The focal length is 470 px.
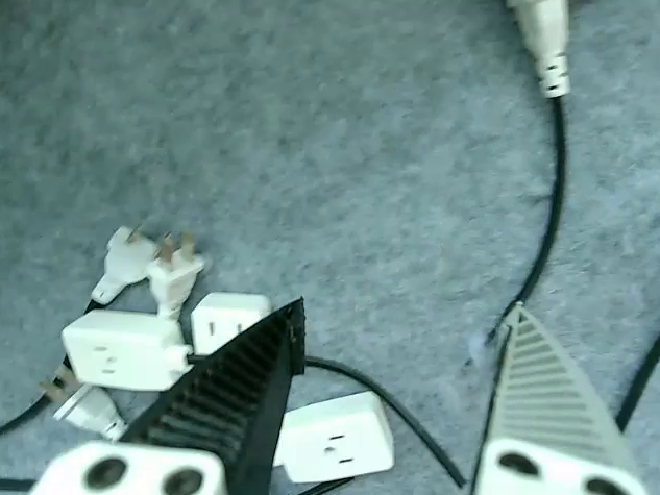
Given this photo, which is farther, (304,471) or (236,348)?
(304,471)

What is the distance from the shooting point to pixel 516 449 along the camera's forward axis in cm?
7.5

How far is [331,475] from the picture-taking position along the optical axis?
0.676 feet

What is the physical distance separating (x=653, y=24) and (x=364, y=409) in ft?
0.607

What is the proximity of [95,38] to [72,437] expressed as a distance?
19.5cm

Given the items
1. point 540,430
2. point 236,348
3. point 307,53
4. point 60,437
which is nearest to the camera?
point 540,430

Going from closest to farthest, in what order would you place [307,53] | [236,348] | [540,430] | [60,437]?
[540,430] → [236,348] → [307,53] → [60,437]

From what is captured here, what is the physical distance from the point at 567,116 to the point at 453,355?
108 millimetres

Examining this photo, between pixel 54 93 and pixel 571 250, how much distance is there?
22.7 centimetres

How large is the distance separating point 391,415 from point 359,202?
10.0cm

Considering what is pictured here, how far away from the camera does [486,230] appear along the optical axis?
7.68 inches

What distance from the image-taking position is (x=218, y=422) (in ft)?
0.287

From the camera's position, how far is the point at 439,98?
0.185 meters

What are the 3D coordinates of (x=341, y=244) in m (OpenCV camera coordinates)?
(0.005, -0.001, 0.202)

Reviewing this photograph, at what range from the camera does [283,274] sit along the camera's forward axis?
208 mm

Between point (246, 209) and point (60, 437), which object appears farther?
point (60, 437)

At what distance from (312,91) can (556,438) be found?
0.152m

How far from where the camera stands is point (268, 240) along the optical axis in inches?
8.07

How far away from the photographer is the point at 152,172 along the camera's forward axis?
206 millimetres

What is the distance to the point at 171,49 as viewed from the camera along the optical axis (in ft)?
0.632

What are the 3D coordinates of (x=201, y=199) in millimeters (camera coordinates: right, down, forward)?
(-56, -21, 206)

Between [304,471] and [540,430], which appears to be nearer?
[540,430]

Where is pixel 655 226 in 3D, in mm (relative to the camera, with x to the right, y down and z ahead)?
(129, -8, 188)
